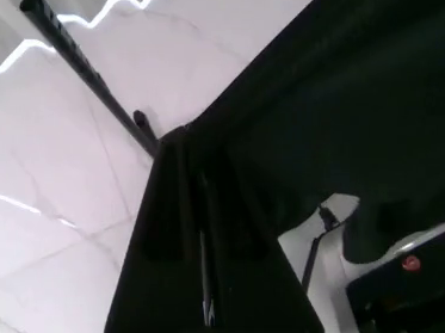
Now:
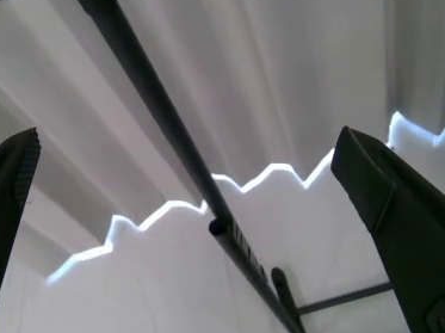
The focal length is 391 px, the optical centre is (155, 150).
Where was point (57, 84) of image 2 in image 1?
out of view
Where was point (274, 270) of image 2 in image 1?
[136, 112]
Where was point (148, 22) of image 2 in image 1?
out of view
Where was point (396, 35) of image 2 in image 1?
out of view
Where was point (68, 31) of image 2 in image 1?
out of view
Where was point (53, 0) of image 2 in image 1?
out of view
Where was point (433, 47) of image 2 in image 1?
out of view
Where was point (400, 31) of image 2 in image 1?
out of view
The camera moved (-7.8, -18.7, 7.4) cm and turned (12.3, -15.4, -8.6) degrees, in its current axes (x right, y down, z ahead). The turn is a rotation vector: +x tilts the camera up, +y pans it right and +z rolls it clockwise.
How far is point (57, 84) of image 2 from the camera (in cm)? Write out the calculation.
In image 1: out of view, so can't triangulate
Estimated depth ≈ 85.4 cm
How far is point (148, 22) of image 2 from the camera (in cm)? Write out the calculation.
In image 1: out of view, so can't triangulate
Estimated depth ≈ 77.2 cm
